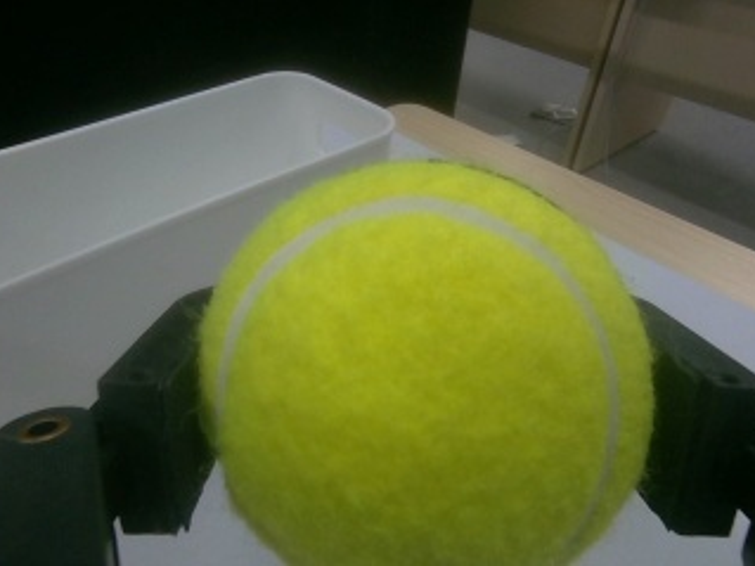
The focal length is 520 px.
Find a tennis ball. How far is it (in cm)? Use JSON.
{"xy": [427, 361], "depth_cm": 6.0}
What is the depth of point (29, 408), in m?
0.186
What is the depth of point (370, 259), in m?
0.061
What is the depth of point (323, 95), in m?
0.284
